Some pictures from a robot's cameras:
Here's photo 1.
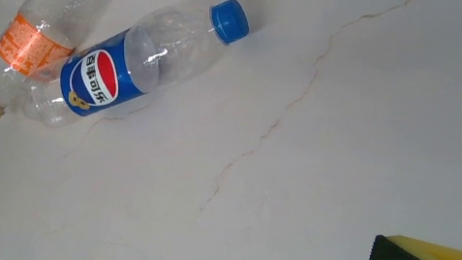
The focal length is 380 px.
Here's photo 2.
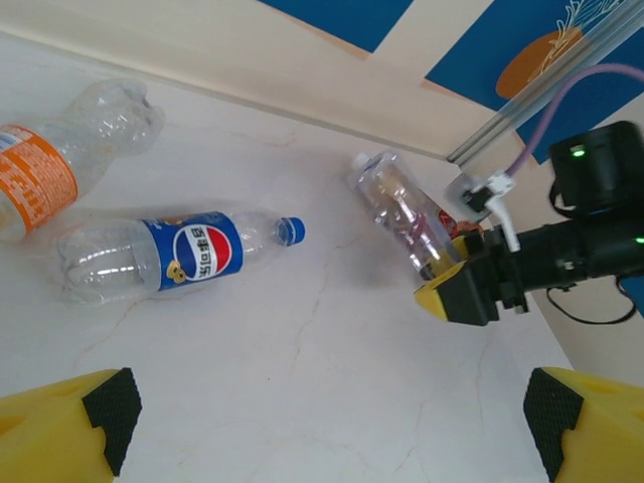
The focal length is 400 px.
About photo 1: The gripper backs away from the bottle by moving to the right.
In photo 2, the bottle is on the left.
